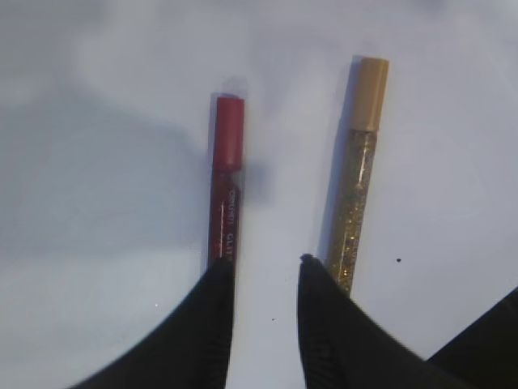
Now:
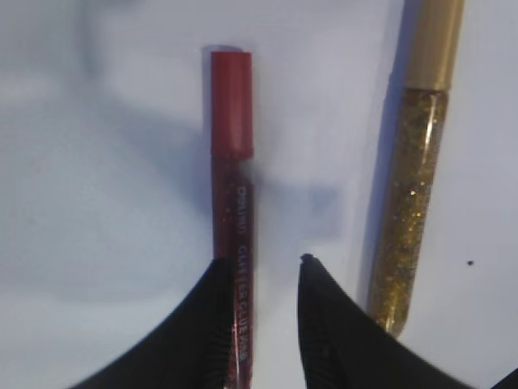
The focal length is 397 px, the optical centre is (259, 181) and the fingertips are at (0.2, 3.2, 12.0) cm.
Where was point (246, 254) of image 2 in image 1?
[233, 240]
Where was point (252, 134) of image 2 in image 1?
[241, 155]
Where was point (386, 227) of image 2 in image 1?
[335, 225]
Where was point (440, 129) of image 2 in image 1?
[371, 158]
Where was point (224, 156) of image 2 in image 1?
[221, 168]
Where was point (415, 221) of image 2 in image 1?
[354, 222]
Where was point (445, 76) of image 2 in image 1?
[373, 122]
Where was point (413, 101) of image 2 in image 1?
[353, 138]
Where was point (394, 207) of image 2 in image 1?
[340, 211]
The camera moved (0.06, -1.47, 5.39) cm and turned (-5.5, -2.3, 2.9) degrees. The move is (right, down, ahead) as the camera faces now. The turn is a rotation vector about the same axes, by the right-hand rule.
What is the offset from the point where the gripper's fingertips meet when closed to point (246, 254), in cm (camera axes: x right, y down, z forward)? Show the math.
In image 1: (233, 240)
Lens distortion: small
With the camera's turn undone = (233, 240) rotated by (5.5, 2.3, -2.9) degrees = (251, 202)
Parallax in y = 202 - 254 = -52 px
Pixels from centre = 202 - 181 = 21 px
Depth = (focal length * move down - pixels from centre * move ahead) / parallax = (397 * (-1.47) - 21 * 5.39) / (-52) = (-583.59 - 113.19) / (-52) = -696.78 / (-52) = 13.4 cm
Right of the camera = (x - centre x) * depth / focal length = (246 - 259) * 13.4 / 397 = -0.4 cm
Down from the camera = (y - centre y) * depth / focal length = (254 - 181) * 13.4 / 397 = 2.5 cm
From the fingertips = (right, down, depth) - fingertips = (-0.4, 2.5, 13.4) - (0.2, 3.2, 12.0) = (-0.6, -0.7, 1.4) cm
Between the fingers? no
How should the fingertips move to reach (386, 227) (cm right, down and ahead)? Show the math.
In image 1: (335, 225)
Lens distortion: small
With the camera's turn undone = (335, 225) rotated by (5.5, 2.3, -2.9) degrees = (352, 183)
Parallax in y = 183 - 227 = -44 px
Pixels from centre = 183 - 181 = 2 px
Depth = (focal length * move down - pixels from centre * move ahead) / parallax = (397 * (-1.47) - 2 * 5.39) / (-44) = (-583.59 - 10.78) / (-44) = -594.37 / (-44) = 13.5 cm
Right of the camera = (x - centre x) * depth / focal length = (386 - 259) * 13.5 / 397 = 4.3 cm
Down from the camera = (y - centre y) * depth / focal length = (227 - 181) * 13.5 / 397 = 1.6 cm
From the fingertips = (right, down, depth) - fingertips = (4.3, 1.6, 13.5) - (0.2, 3.2, 12.0) = (4.1, -1.6, 1.5) cm
Between the fingers? no
